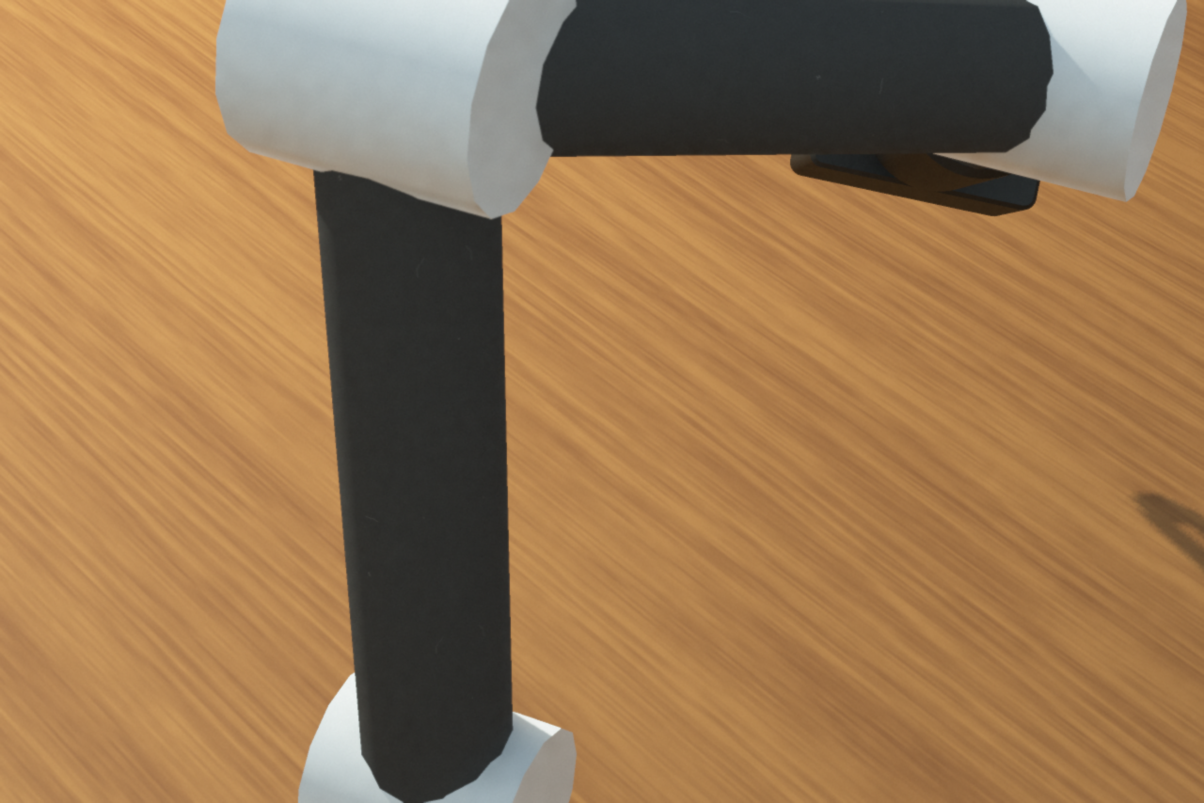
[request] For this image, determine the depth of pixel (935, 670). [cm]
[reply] 98.7 centimeters
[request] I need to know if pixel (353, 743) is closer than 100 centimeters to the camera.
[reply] Yes
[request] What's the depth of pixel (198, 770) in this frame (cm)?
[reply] 94.1 centimeters
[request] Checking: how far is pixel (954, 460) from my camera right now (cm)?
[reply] 108.7 centimeters
